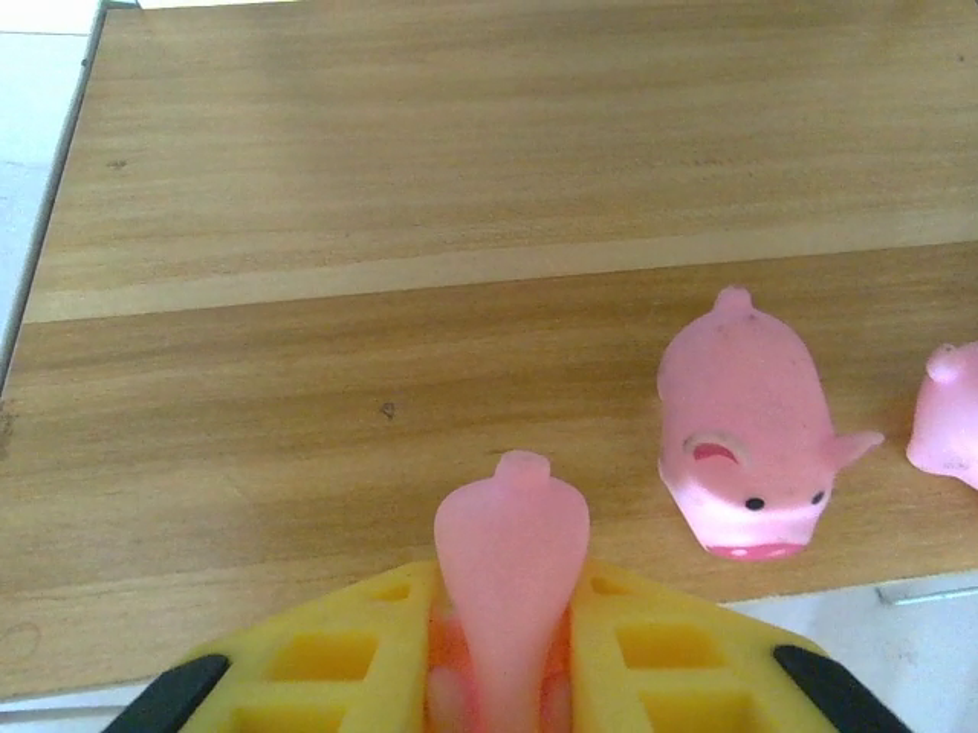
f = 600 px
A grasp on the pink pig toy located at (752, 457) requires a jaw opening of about 4.0cm.
